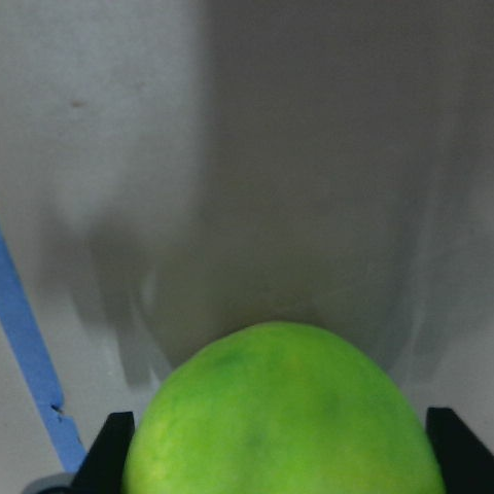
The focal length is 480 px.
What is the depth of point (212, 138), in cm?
11.5
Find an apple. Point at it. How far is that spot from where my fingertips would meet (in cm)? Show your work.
Where the fingertips would meet: pixel (277, 420), depth ≈ 16.0 cm
Apple: pixel (280, 409), depth ≈ 11.3 cm
Forward = object depth - fingertip depth = 11.3 - 16.0 = -4.7 cm
Right of the fingertips ≈ -0.3 cm
Down from the fingertips ≈ -1.9 cm
Distance = √(forward² + right² + down²) = √((-4.7)² + (-0.3)² + (-1.9)²) = 5.1 cm
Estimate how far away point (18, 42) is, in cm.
10.1
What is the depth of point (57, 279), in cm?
13.2
